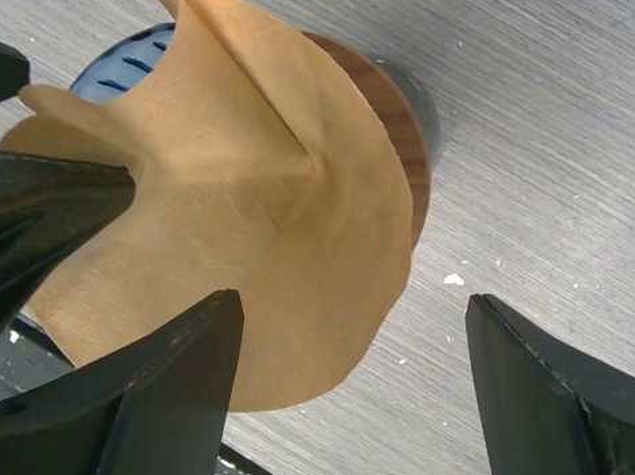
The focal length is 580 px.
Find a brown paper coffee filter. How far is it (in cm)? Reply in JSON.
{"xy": [267, 214], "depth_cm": 15.3}
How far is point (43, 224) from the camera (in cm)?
13.1
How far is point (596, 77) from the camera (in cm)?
29.6
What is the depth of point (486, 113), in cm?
31.1
